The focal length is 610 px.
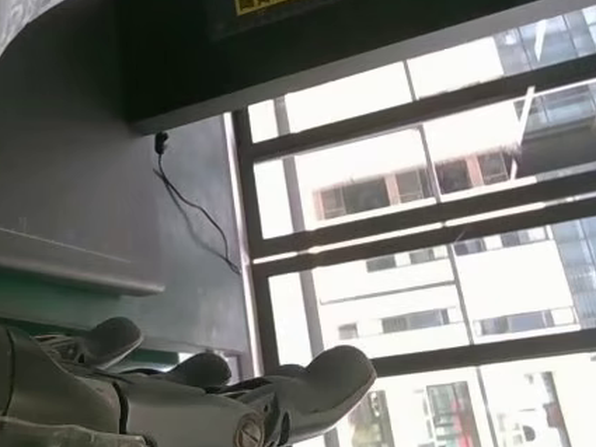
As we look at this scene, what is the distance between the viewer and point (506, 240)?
295.4 cm

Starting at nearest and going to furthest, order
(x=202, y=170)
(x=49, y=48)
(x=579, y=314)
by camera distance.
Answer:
(x=49, y=48) < (x=202, y=170) < (x=579, y=314)

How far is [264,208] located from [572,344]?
1661mm

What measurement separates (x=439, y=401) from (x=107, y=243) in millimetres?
2630

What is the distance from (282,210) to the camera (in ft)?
11.353

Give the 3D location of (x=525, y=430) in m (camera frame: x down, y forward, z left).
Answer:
(0.869, 2.703, -0.934)

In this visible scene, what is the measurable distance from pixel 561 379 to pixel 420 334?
60.3cm

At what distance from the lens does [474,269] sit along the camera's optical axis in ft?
9.756

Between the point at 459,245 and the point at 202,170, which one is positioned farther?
the point at 459,245

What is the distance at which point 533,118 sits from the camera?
305.0cm

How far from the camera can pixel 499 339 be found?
111.98 inches

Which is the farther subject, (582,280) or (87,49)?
(582,280)

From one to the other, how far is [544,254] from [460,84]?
0.973 m

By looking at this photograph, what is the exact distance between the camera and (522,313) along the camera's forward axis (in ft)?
9.337

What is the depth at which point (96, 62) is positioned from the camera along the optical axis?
1.666 ft

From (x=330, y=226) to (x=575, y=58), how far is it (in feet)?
4.636

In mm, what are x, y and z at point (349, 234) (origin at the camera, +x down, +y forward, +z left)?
(58, 3264, -257)

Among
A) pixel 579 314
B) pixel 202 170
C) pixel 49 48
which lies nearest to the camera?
pixel 49 48

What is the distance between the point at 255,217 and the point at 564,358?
1676 millimetres

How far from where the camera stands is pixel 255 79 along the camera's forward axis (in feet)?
1.698

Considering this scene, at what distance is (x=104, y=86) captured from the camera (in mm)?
515

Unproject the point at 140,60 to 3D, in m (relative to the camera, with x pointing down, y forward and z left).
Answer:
(-0.152, 0.546, 0.147)

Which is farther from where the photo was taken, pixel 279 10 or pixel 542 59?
pixel 542 59
